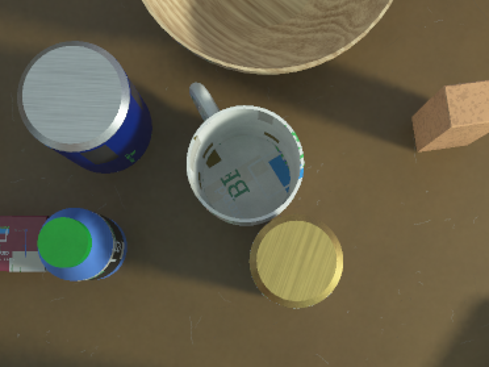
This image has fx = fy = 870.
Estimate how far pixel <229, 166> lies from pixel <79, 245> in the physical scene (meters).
0.14 m
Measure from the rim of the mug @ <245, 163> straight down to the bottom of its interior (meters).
0.09 m
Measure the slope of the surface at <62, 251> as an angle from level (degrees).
0°
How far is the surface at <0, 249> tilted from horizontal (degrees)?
0°
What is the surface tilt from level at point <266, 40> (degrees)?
47°
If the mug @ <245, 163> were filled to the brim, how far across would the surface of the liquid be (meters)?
0.07 m
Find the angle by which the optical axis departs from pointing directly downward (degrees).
6°
